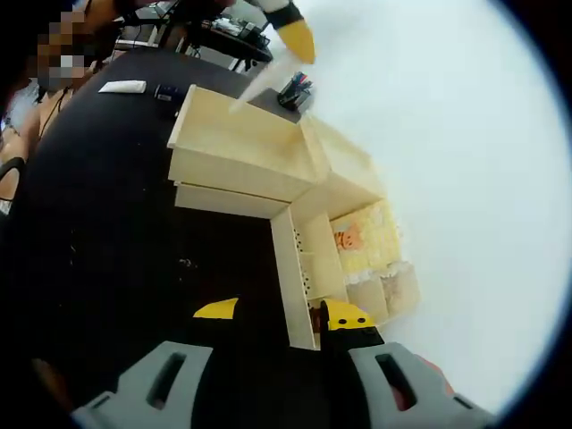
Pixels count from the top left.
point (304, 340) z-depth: 21.7 cm
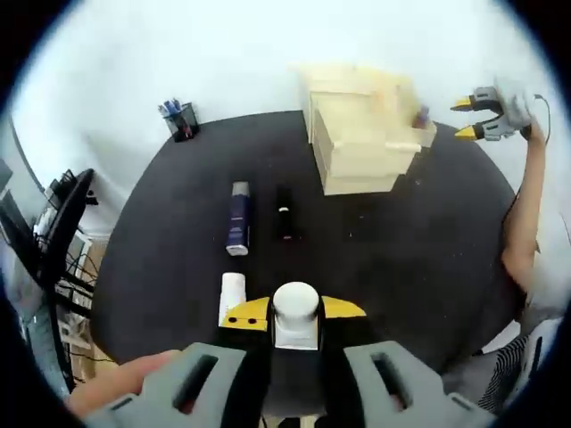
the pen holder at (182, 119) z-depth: 44.0 cm
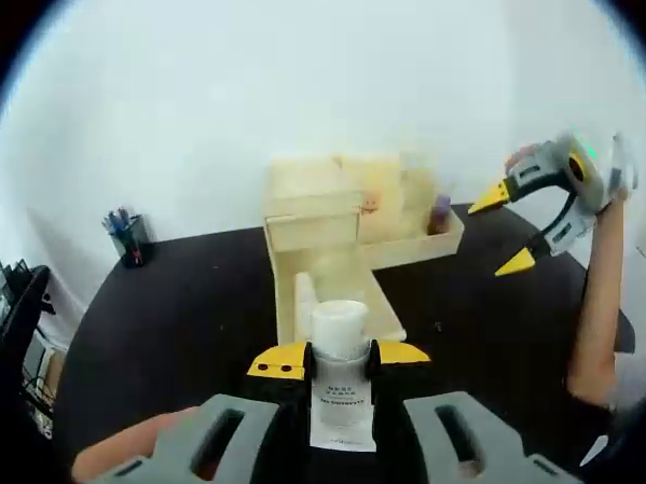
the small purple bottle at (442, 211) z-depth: 37.5 cm
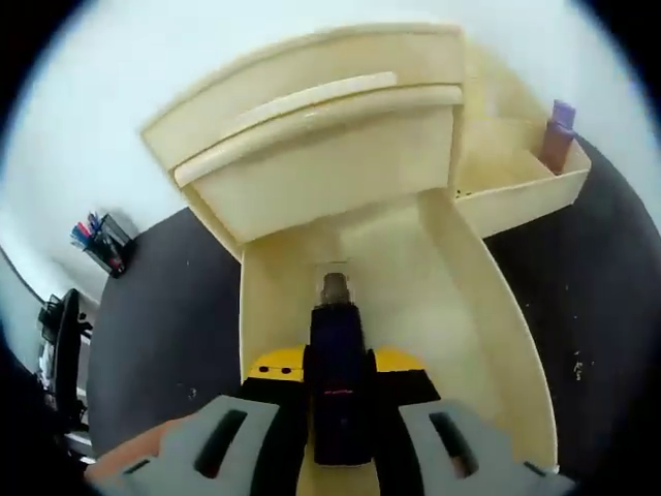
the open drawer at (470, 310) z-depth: 11.2 cm
